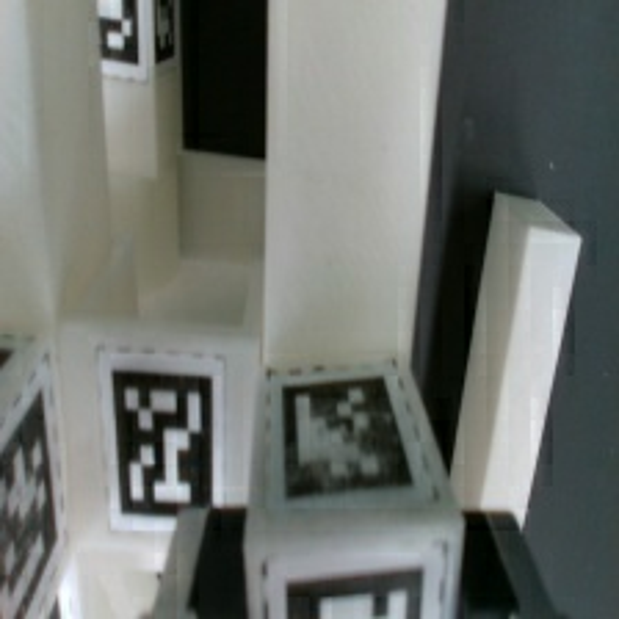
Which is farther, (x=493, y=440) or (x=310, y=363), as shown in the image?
(x=493, y=440)

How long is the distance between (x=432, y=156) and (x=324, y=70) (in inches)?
4.71

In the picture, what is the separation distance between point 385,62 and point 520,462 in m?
0.140

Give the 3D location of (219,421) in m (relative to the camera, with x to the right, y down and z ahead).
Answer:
(-0.020, 0.014, 0.091)

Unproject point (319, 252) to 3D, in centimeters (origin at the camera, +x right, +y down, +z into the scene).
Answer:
(0.1, -0.5, 7.8)

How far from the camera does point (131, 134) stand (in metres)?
0.146

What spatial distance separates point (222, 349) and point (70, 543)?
37mm

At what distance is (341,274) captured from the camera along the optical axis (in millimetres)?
78

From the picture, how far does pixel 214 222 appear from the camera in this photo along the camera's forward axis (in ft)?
0.564

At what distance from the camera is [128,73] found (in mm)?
142

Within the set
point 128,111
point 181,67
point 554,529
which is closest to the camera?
point 128,111

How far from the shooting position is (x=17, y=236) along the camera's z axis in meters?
0.076

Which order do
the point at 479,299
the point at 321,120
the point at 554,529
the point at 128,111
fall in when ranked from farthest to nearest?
the point at 554,529 > the point at 479,299 > the point at 128,111 > the point at 321,120

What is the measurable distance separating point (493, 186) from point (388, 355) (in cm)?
12.7

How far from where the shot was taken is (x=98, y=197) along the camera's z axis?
9.4 centimetres

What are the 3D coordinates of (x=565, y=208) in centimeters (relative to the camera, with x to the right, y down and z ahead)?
(10.9, -2.4, 19.1)

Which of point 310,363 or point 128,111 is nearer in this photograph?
point 310,363

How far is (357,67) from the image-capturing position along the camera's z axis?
7.4 cm

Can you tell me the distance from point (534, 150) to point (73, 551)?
0.183 metres

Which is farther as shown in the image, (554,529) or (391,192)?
(554,529)

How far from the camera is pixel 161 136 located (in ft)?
0.497

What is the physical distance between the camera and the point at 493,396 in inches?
7.00
